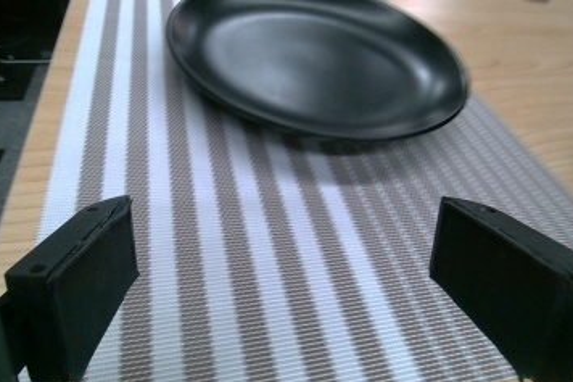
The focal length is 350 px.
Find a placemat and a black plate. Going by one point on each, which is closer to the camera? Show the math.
Placemat: pixel (284, 294), depth ≈ 15.0 cm
Black plate: pixel (324, 68), depth ≈ 26.2 cm
Compare the depths: 15.0 < 26.2
Answer: placemat
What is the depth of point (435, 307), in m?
0.154
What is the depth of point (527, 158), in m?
0.230
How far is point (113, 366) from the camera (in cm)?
12.5
